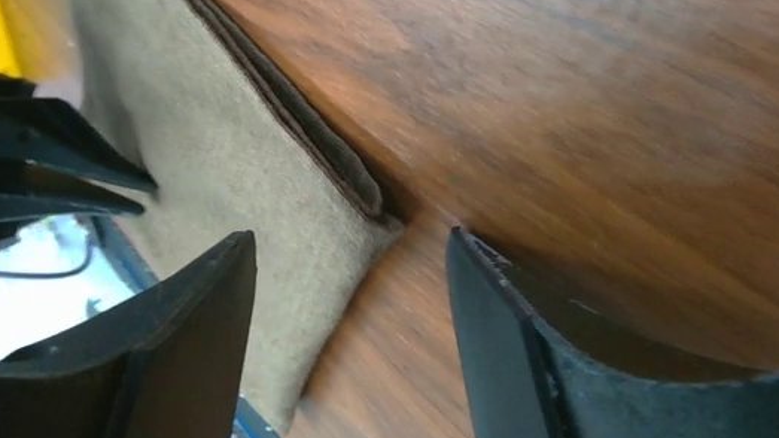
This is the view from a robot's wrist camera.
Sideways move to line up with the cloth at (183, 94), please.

Probably 7.3 cm to the left.

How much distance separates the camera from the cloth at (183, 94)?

Looks like 25.4 cm.

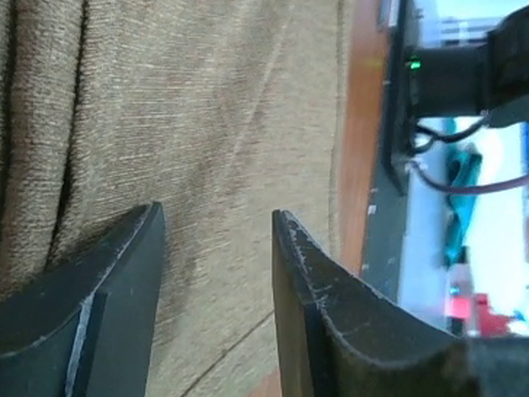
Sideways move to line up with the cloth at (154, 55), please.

Probably 1.7 cm to the left.

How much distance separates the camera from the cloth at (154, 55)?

Looks like 15.6 cm.

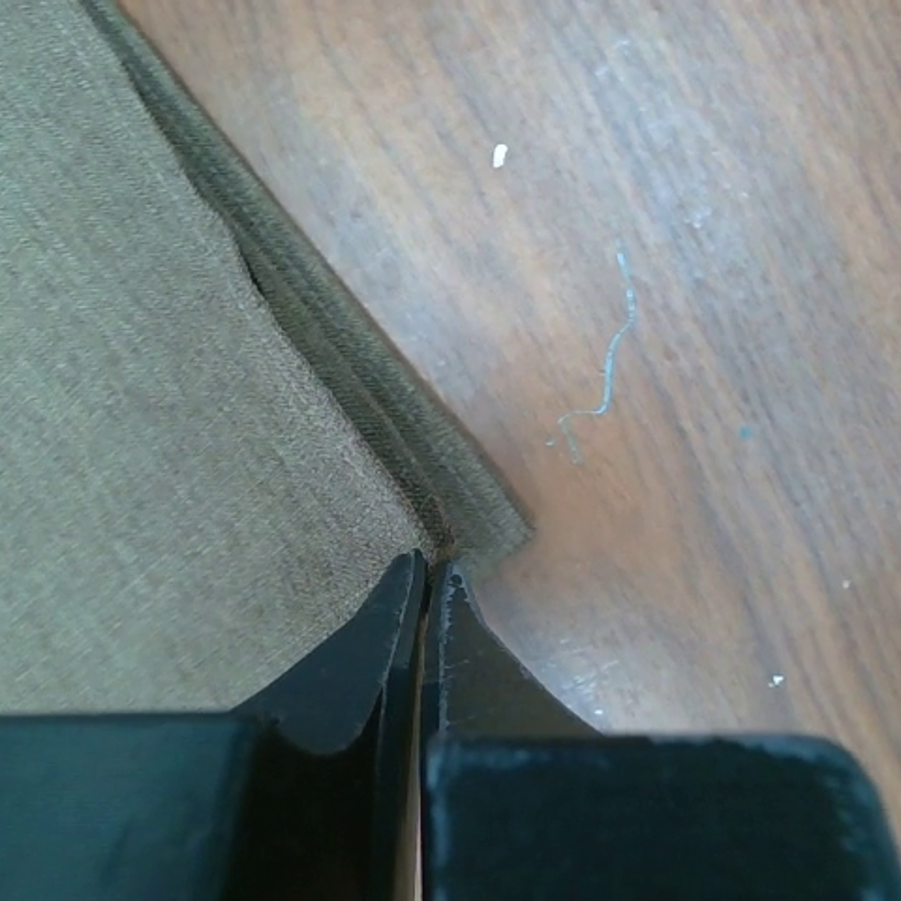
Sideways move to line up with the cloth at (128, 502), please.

Probably 8.1 cm to the left.

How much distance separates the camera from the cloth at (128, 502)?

Looks like 19.0 cm.

